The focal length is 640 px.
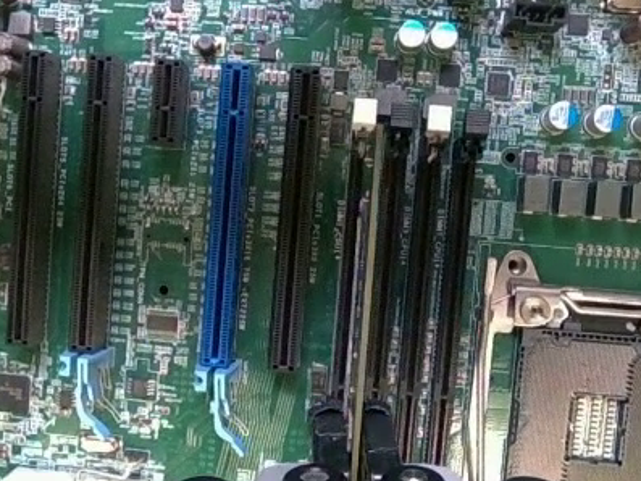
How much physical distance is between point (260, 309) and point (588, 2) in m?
0.135

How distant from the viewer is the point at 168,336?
0.647 feet

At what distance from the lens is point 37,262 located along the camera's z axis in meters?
0.192

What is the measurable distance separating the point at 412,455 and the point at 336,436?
0.207 ft

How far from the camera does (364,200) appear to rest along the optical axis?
19.2 centimetres

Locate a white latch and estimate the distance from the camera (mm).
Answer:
(365, 108), 177 mm

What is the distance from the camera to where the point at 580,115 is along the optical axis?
192mm

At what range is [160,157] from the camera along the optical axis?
196 mm

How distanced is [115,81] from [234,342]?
0.286ft

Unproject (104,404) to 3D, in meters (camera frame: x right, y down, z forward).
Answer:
(-0.069, 0.052, 0.199)

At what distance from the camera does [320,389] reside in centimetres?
19.6

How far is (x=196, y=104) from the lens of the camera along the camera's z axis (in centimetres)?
19.6

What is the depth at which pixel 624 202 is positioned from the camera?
0.189 m

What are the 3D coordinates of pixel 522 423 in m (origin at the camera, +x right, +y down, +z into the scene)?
(0.061, 0.055, 0.193)

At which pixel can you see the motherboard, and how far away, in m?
[157, 386], 0.198 m

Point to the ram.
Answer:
[364, 305]

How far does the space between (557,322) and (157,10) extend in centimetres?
15.4
